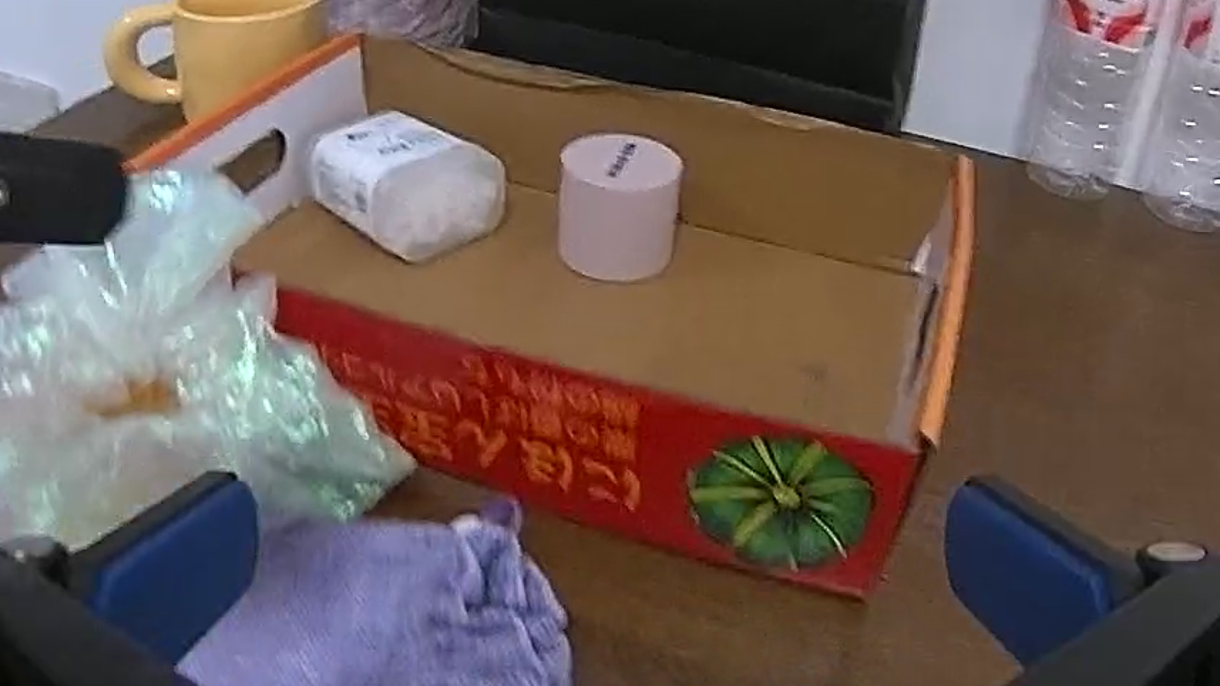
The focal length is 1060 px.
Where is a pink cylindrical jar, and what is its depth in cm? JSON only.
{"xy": [618, 207], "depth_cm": 46.9}
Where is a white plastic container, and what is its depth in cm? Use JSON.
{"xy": [407, 185], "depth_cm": 48.0}
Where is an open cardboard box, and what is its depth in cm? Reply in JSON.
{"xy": [945, 303], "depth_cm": 37.2}
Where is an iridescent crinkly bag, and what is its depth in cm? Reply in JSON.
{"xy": [137, 360], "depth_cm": 29.3}
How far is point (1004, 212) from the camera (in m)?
0.59
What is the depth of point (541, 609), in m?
0.25
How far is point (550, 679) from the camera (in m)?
0.25
